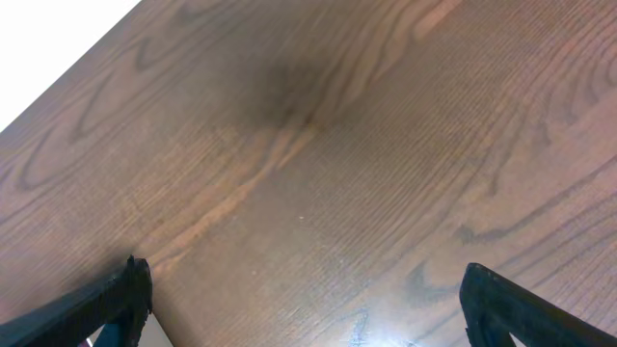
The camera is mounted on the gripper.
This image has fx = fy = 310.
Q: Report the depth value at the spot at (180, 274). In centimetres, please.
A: 37.2 centimetres.
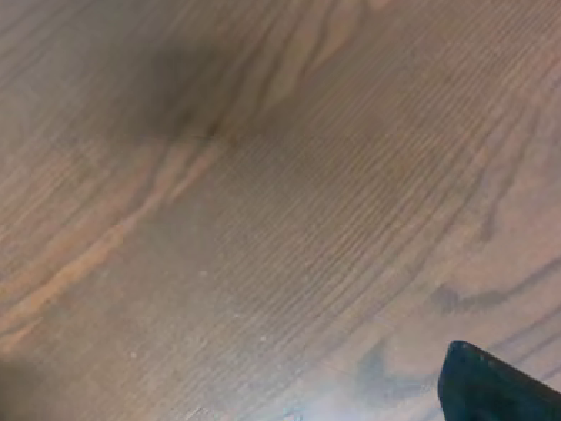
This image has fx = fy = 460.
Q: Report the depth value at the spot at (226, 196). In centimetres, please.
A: 36.2 centimetres.
